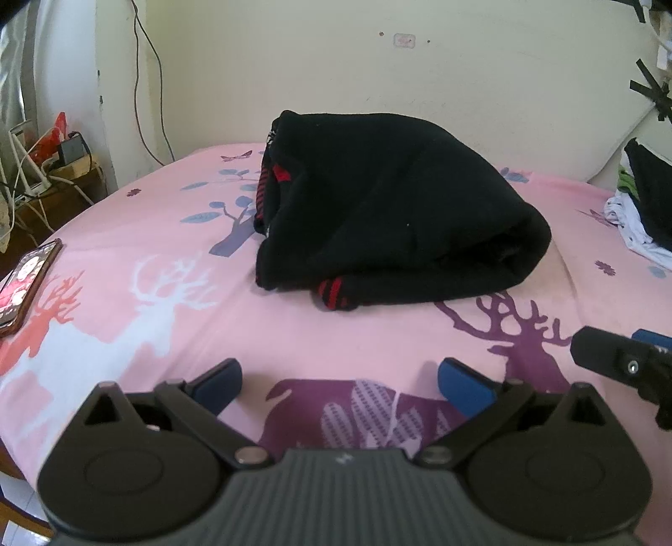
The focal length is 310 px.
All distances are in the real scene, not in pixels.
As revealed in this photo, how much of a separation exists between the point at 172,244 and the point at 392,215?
21.1 centimetres

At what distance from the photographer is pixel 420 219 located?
0.18m

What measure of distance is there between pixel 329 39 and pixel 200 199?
38.4 centimetres

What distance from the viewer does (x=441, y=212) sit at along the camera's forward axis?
0.589ft

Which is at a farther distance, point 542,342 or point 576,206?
point 576,206

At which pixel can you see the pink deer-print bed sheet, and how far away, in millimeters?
[168, 235], 285 millimeters

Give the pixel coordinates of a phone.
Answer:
[25,286]

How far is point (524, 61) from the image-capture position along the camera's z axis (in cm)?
36.3

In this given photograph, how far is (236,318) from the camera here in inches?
7.32

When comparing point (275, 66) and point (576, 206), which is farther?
point (275, 66)

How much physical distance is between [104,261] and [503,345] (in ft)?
1.16

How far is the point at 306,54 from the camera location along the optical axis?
0.46 meters

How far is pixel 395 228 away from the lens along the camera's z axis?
0.19 metres

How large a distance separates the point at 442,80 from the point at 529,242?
1.387 ft

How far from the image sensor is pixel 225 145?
24.08 inches

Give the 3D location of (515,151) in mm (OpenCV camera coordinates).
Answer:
(322, -252, 472)

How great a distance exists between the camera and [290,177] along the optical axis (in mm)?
238

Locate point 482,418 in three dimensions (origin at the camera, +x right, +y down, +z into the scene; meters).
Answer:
(0.037, 0.034, 0.071)
